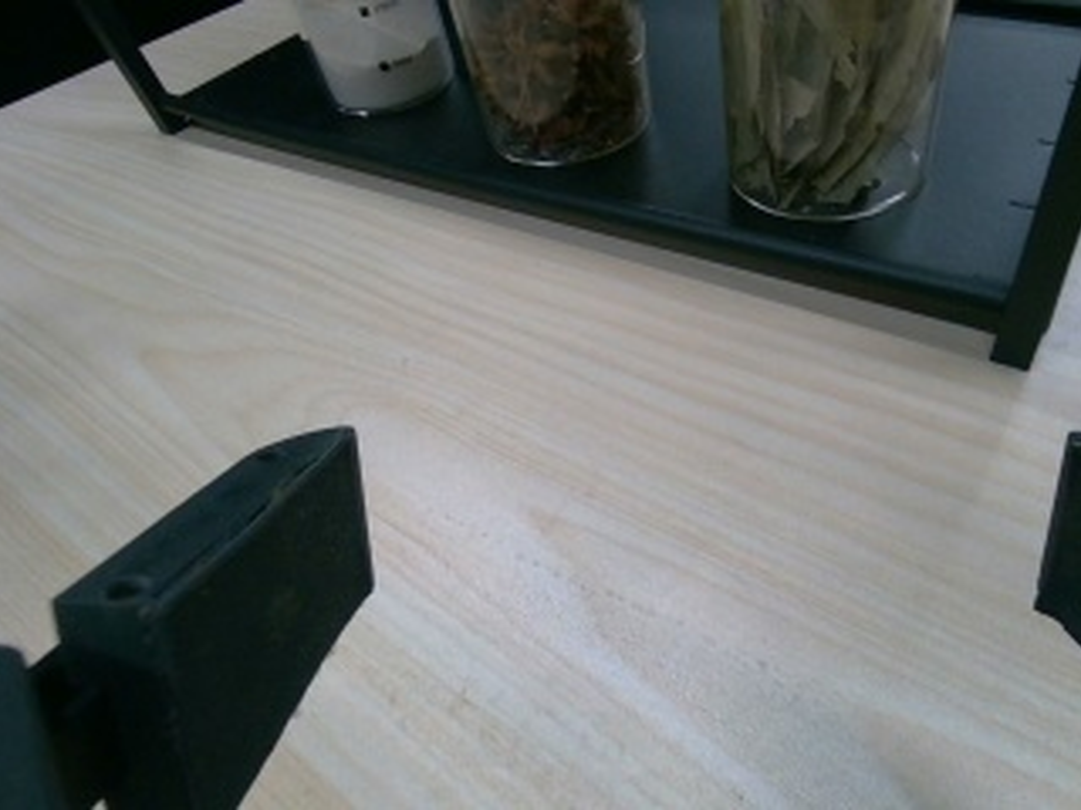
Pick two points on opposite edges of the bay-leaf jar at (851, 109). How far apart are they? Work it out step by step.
Physical size ≈ 5.9 cm
Edges: (727, 109), (934, 109)
Size in pixels = 934 − 727 = 207 px
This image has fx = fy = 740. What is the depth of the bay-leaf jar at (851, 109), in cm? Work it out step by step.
Depth = focal length × physical size ÷ size in pixels = 740 × 5.9 ÷ 207 = 21.1 cm
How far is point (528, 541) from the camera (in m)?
0.173
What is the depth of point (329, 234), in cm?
27.3
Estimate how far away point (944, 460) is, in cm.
17.4
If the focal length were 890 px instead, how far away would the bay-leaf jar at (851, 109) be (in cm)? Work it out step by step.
Depth = focal length × physical size ÷ size in pixels = 890 × 5.9 ÷ 207 = 25.4 cm
